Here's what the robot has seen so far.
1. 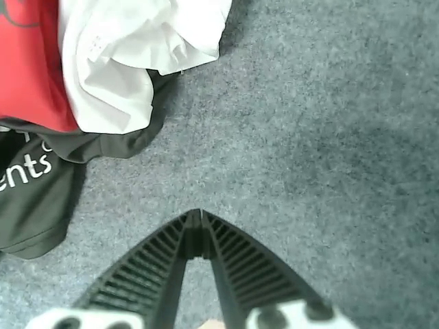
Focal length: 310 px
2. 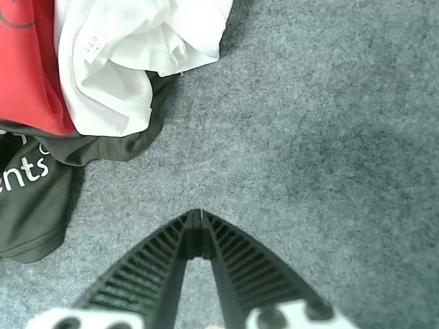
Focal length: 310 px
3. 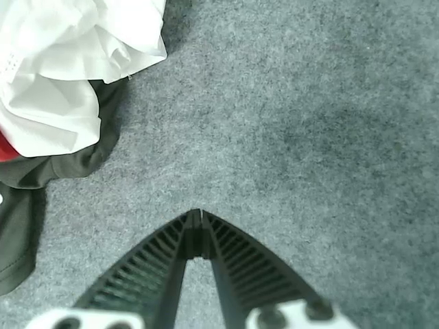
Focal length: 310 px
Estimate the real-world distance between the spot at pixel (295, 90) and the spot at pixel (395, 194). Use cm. 9.3 cm
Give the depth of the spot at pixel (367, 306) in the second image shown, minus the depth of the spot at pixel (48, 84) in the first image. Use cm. 4.9 cm
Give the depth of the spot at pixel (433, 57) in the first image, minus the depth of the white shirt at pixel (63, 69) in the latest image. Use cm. 5.3 cm
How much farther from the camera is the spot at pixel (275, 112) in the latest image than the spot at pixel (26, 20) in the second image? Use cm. 7.2 cm
